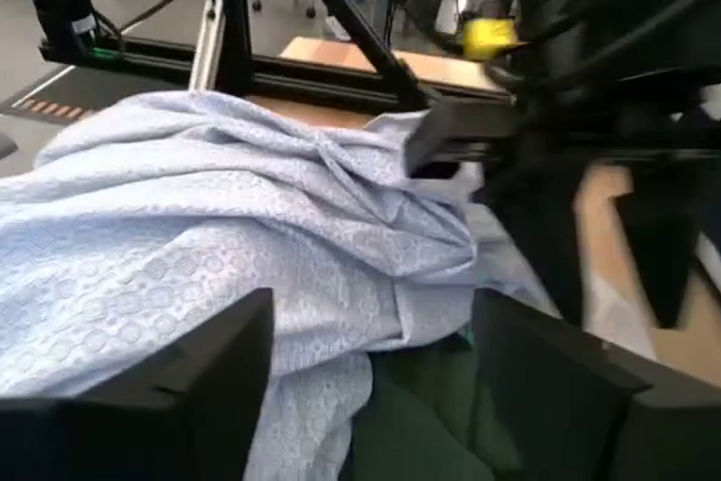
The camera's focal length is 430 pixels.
lateral correction for the pale garment seen at 175,241: 7 cm left.
